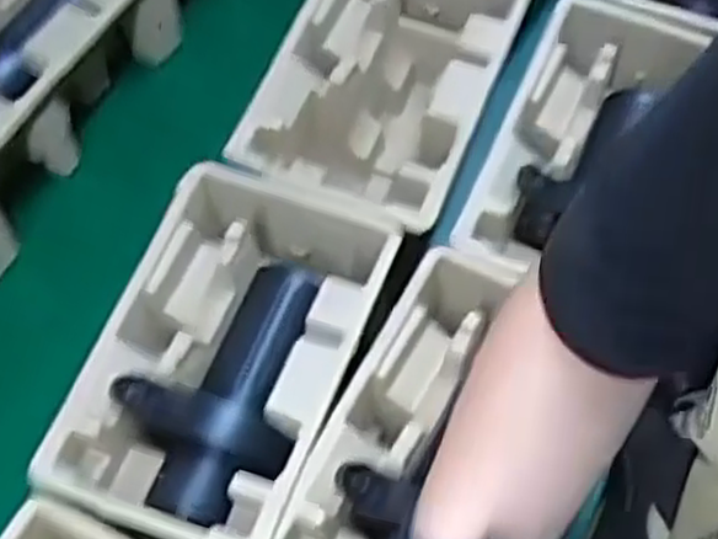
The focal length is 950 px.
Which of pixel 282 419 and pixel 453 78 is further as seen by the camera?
pixel 453 78

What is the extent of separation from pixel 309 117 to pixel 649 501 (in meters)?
0.35

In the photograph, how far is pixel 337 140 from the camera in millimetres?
687

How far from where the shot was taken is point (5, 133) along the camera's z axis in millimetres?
647

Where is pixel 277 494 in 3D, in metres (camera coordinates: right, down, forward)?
(-0.045, 0.124, 0.522)

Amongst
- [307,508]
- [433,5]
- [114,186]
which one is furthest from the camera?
[114,186]

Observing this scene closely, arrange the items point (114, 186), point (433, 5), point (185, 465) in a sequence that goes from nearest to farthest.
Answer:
point (185, 465) → point (433, 5) → point (114, 186)

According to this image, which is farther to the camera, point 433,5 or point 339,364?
point 433,5

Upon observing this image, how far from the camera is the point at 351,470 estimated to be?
0.54 m

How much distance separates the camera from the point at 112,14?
0.71 m

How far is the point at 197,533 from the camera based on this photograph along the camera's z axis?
0.52 metres

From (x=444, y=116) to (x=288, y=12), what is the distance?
0.926 feet

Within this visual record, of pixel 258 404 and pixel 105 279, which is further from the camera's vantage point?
pixel 105 279

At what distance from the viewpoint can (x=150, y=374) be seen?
573 mm

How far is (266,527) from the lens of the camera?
51.8cm

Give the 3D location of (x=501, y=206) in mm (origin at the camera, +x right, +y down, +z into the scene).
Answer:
(91, -40, 610)

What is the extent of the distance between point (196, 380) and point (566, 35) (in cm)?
34.8

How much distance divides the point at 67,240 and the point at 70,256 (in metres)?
0.02

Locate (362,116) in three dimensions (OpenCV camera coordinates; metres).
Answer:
(0.003, -0.110, 0.703)

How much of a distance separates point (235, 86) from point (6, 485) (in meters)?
0.41

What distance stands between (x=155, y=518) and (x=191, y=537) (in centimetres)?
2.3

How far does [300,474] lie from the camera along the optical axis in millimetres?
526

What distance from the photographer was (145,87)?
803mm
